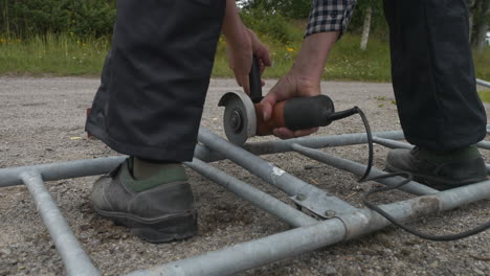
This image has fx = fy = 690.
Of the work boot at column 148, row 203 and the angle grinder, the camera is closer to the work boot.
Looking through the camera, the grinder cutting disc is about 5.3 ft away.
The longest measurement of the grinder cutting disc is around 0.4 ft.
